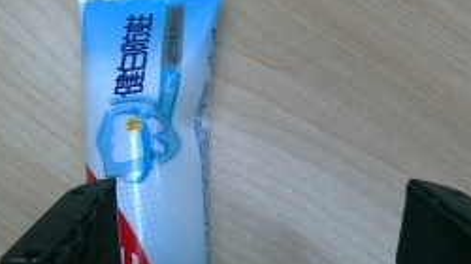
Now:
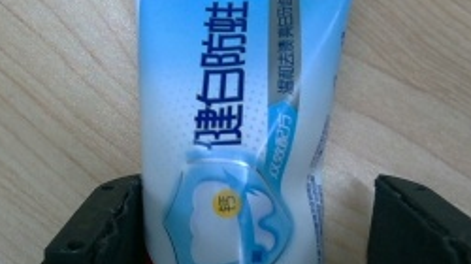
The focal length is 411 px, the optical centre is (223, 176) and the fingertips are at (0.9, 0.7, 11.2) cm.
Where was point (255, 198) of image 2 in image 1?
[152, 122]
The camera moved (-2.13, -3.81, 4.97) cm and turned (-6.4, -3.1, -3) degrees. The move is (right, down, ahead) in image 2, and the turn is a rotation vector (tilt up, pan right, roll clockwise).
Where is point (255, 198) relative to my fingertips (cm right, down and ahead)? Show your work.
Same point in image 1: (152, 122)
Lens distortion: small
Corrected for the turn = (152, 122) rotated by (6.4, 3.1, 3) degrees = (178, 72)
Parallax in y = 72 − 198 = -126 px
Pixels from centre = 72 − 176 = -104 px
Depth = (focal length × move down − pixels from centre × move ahead) / parallax = (411 × (-3.81) − (-104) × 4.97) / (-126) = (-1565.91 − (-516.88)) / (-126) = -1049.03 / (-126) = 8.3 cm
Right of the camera = (x − centre x) × depth / focal length = (255 − 223) × 8.3 / 411 = 0.6 cm
Down from the camera = (y − centre y) × depth / focal length = (198 − 176) × 8.3 / 411 = 0.4 cm
Offset = (right, down, depth) − fingertips = (0.6, 0.4, 8.3) − (0.9, 0.7, 11.2) = (-0.3, -0.3, -2.9) cm
Would the fingertips close on that exact spot? maybe
